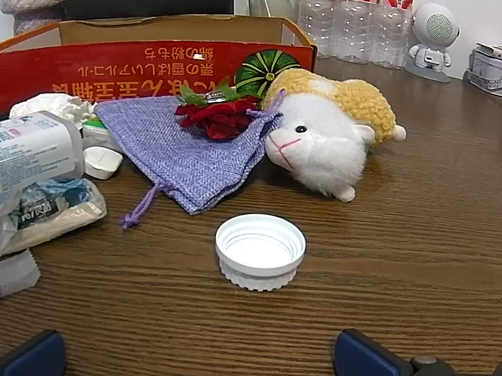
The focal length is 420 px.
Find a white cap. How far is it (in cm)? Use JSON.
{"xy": [260, 252], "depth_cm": 19.0}
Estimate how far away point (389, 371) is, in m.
0.10
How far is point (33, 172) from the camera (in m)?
0.23
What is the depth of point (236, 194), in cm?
25.7
